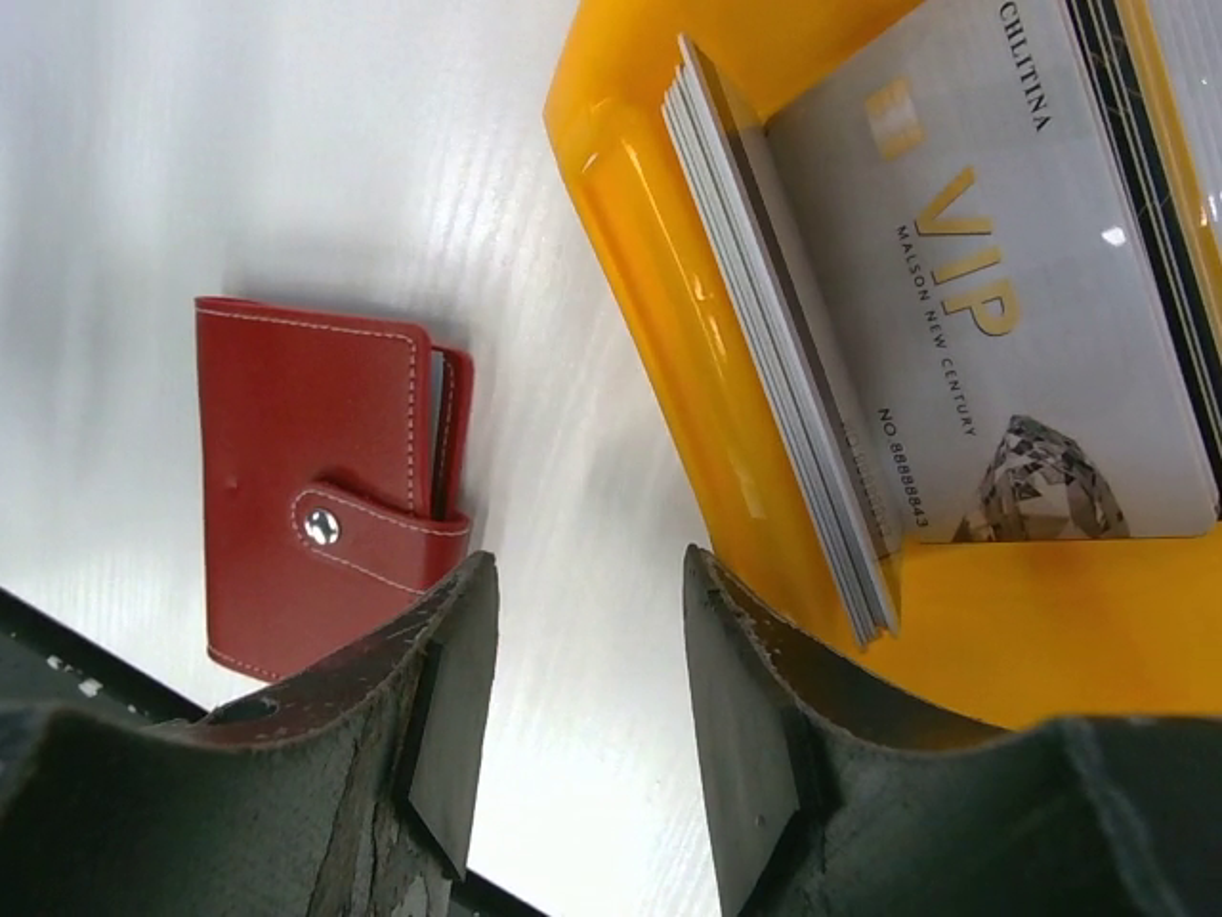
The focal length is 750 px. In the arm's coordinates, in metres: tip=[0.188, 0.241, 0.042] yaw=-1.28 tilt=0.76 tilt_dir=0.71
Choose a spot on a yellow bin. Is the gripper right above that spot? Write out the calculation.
Yellow bin: at (1114, 602)
Where the gripper would land: (640, 527)
Offset right in the picture ≈ 0.088 m
Offset up in the picture ≈ 0.007 m, after correcting for the viewing angle (in raw pixels, the point is below the landing spot)
Picture right, in the arm's axes = (cos(yaw), sin(yaw)) = (cos(-1.28), sin(-1.28)) = (0.287, -0.958)
Picture up, in the arm's axes = (-sin(yaw), cos(yaw)) = (0.958, 0.287)
Move = offset right · picture right + offset up · picture up = 0.088 · (0.287, -0.958) + 0.007 · (0.958, 0.287) = (0.032, -0.082) m
New position = tip + move = (0.188, 0.241) + (0.032, -0.082) = (0.220, 0.159) m
Length of the move = √(0.032² + (-0.082)²) = 0.088 m
Lined up (within 0.02 m)? 0.088 ≥ 0.02, so no
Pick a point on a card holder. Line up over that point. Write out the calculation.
Card holder: at (333, 472)
Where the gripper would land: (640, 527)
Offset right in the picture ≈ -0.072 m
Offset up in the picture ≈ 0.011 m
Picture right, in the arm's axes = (cos(yaw), sin(yaw)) = (cos(-1.28), sin(-1.28)) = (0.287, -0.958)
Picture up, in the arm's axes = (-sin(yaw), cos(yaw)) = (0.958, 0.287)
Move = offset right · picture right + offset up · picture up = -0.072 · (0.287, -0.958) + 0.011 · (0.958, 0.287) = (-0.010, 0.072) m
New position = tip + move = (0.188, 0.241) + (-0.010, 0.072) = (0.178, 0.313) m
Length of the move = √((-0.010)² + 0.072²) = 0.073 m
Lined up already (within 0.02 m)? 0.073 ≥ 0.02, so no
